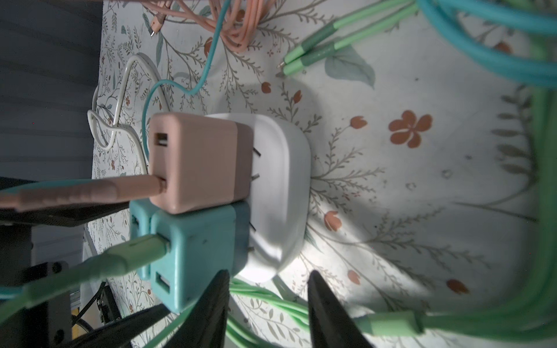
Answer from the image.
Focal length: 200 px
camera to point x=234, y=180 distance pls
Answer in a sentence.
Along the camera's viewing axis, point x=234, y=180 is 103 mm out.
whether point x=79, y=151 is farther from the viewer than point x=308, y=172
Write 1 for yes and 0 for no.
1
In this image, which is closer: point x=280, y=70 or point x=400, y=95? Answer in a sentence.
Point x=280, y=70 and point x=400, y=95 differ in depth, and the closer of them is point x=400, y=95.
what depth is point x=209, y=222 at
Answer in a sentence.
Point x=209, y=222 appears at a camera distance of 93 mm.
Does the gap between the lens and point x=215, y=190 exceed 200 mm? Write 1 for yes and 0 for no.
0
